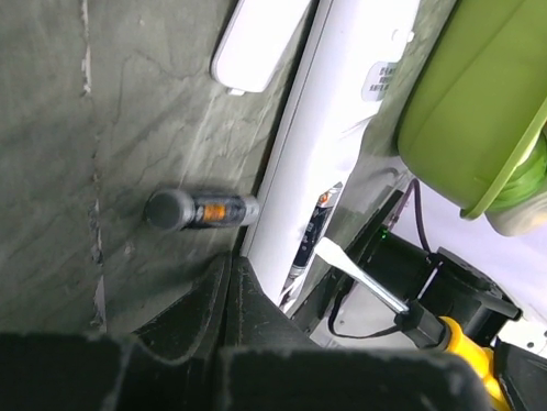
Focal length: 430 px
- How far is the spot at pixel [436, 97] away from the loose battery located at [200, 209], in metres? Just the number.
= 0.243
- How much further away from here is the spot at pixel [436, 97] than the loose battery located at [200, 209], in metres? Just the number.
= 0.195
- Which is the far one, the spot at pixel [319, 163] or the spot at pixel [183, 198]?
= spot at pixel [319, 163]
